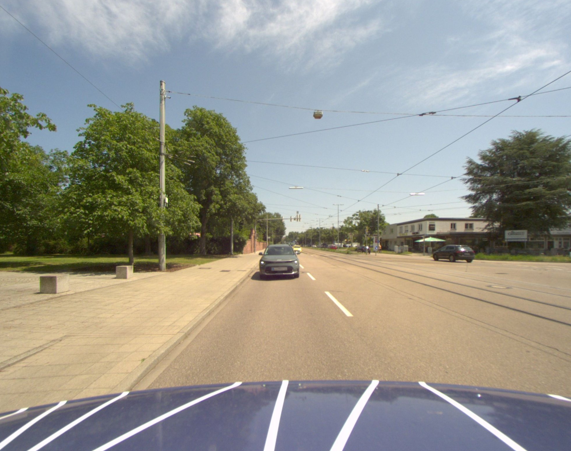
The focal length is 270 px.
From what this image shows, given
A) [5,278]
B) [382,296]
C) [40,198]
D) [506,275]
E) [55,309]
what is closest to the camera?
[55,309]

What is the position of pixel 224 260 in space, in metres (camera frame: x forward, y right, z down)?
(23.12, -5.35, 3.13)

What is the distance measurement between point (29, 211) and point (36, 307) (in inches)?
502

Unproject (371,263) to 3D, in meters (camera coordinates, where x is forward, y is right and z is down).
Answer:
(20.69, 6.73, 3.05)

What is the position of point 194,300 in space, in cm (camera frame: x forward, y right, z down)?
(759, -267, 219)

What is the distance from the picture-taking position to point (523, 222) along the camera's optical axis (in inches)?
1481

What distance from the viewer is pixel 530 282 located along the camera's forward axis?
36.6 feet

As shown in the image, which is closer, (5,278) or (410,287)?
(410,287)

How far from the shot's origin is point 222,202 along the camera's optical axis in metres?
24.8

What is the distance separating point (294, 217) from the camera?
1658 inches

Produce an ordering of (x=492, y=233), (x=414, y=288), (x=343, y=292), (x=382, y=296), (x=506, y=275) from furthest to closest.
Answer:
(x=492, y=233) → (x=506, y=275) → (x=414, y=288) → (x=343, y=292) → (x=382, y=296)

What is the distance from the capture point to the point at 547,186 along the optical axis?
116 feet

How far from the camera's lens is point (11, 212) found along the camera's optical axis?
14.2 metres

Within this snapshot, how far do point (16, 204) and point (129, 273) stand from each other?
10497 millimetres

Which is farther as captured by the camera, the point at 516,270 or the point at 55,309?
the point at 516,270

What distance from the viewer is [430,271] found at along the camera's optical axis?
1556cm

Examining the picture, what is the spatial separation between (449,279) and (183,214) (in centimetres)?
1424

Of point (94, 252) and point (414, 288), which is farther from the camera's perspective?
point (94, 252)

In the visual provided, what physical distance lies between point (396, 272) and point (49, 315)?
14.7m

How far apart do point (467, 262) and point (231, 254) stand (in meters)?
24.3

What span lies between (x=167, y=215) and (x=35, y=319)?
912cm

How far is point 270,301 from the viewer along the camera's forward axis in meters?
7.67

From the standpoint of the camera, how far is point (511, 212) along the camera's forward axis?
40414 mm
